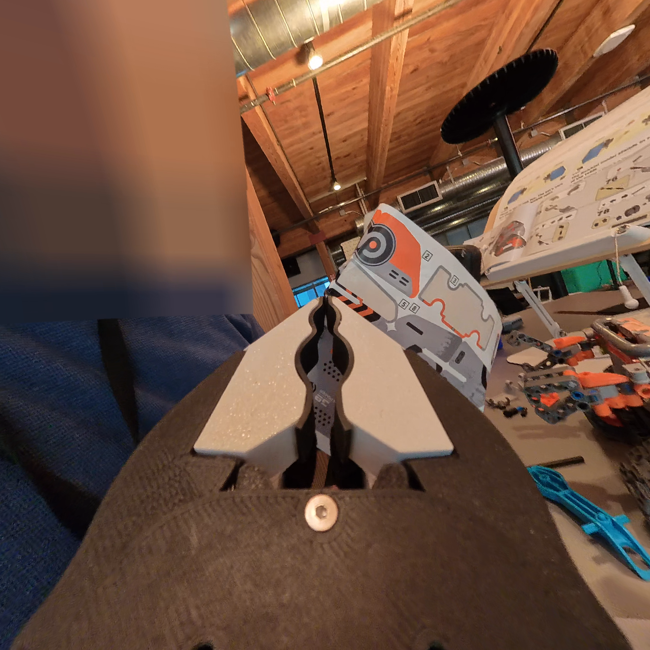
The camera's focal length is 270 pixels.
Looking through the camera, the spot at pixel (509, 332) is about 71.0cm away.
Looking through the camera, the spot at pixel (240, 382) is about 8.2cm away.
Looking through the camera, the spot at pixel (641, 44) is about 358.8cm away.
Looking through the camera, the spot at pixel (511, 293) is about 257.7cm away.
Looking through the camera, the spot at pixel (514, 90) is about 103.7cm away.
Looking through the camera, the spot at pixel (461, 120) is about 111.2cm away.
